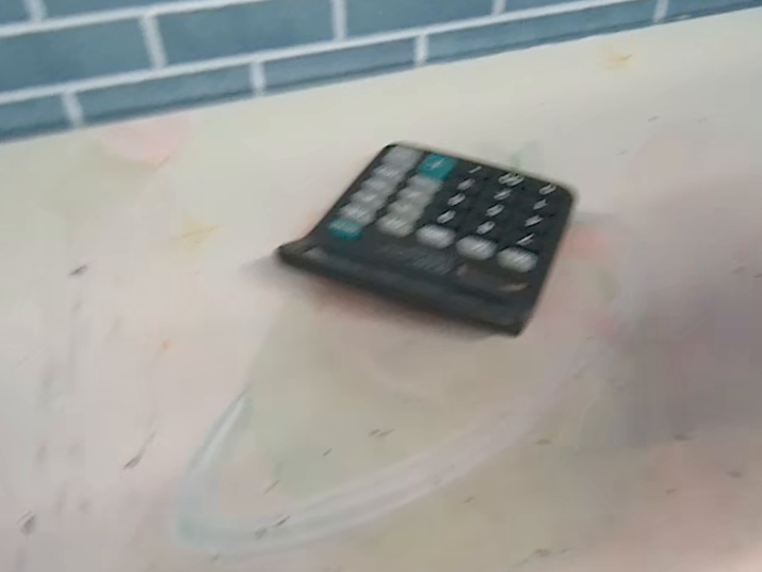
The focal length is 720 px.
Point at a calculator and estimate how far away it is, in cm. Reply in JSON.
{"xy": [444, 229], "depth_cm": 36.4}
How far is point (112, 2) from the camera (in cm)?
43.3
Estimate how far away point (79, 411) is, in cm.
30.8
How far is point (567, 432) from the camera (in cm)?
31.0
